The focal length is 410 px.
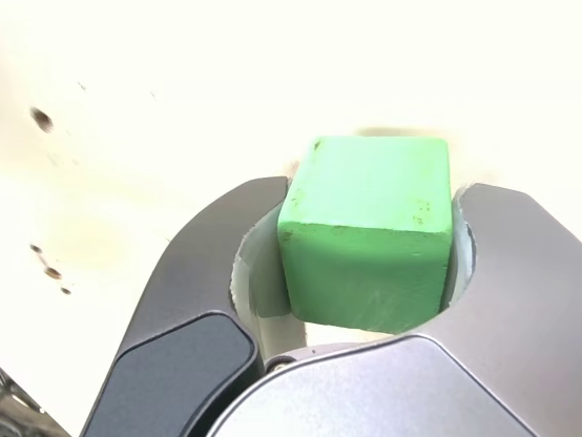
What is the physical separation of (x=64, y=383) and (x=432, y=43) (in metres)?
0.406

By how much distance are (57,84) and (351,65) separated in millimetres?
129

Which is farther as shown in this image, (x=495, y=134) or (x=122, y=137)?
(x=122, y=137)

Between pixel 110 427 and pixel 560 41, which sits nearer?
pixel 110 427

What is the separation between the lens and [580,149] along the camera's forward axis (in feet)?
0.462

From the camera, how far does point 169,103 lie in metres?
0.172

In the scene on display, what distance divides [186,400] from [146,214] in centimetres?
16.7

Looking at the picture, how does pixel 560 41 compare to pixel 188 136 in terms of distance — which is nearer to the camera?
pixel 560 41

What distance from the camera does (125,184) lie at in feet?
0.673

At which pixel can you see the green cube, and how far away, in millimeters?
(367,229), 92 millimeters

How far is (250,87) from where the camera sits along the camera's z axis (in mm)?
158

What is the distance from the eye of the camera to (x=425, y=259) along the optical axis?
0.304 feet

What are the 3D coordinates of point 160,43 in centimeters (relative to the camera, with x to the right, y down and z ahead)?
(-5.0, -6.7, 15.7)

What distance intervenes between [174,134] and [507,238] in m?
0.143

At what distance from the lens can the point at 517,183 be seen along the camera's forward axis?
0.504 feet

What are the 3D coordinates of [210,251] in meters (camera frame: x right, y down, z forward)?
(-0.017, 0.007, 0.088)

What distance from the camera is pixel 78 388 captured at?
0.370 m

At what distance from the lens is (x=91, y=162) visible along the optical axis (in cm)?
20.2
